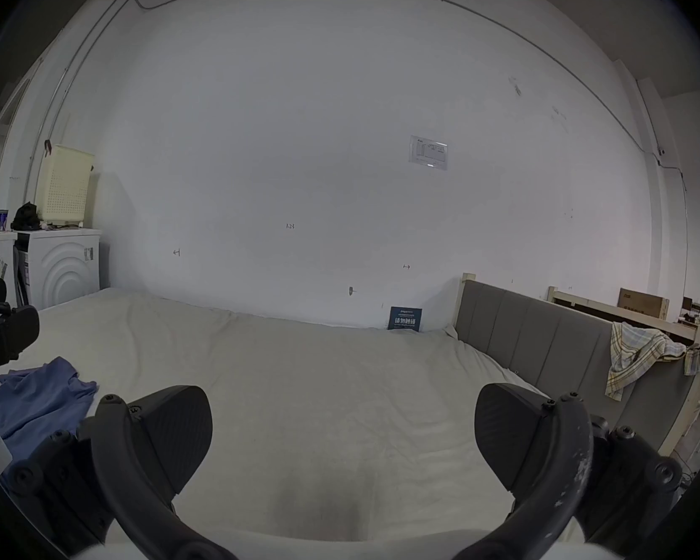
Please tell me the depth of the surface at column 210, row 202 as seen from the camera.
about 106.3 centimeters
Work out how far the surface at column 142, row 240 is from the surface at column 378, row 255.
about 137.5 centimeters
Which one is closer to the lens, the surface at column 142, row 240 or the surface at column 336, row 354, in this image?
the surface at column 336, row 354
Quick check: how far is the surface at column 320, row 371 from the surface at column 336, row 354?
about 13.9 centimeters
